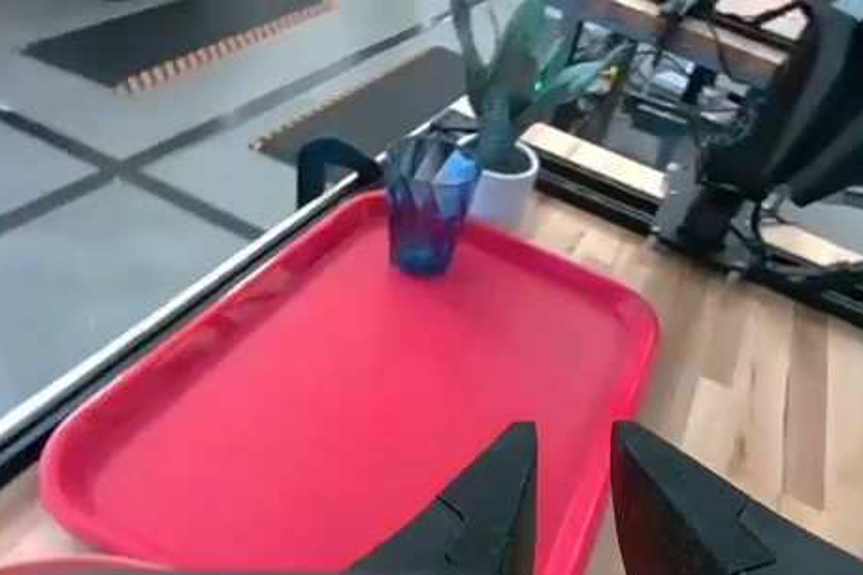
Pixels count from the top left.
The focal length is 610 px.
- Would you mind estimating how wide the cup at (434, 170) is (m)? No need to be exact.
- approx. 0.08 m
